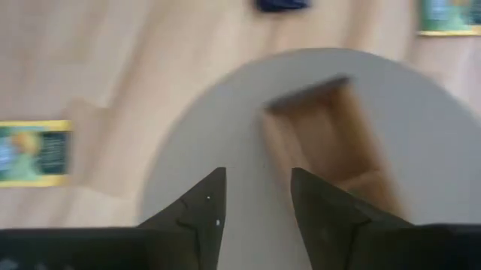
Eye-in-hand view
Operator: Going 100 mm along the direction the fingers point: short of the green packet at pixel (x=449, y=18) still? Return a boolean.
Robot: true
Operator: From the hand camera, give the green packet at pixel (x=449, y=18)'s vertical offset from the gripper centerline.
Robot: 84 mm up
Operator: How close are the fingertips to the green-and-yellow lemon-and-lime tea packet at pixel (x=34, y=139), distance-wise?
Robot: approx. 253 mm
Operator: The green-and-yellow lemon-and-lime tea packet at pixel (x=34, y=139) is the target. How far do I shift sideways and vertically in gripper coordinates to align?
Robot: 216 mm to the left, 32 mm down
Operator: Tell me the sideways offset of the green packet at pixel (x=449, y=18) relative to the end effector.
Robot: 214 mm to the right
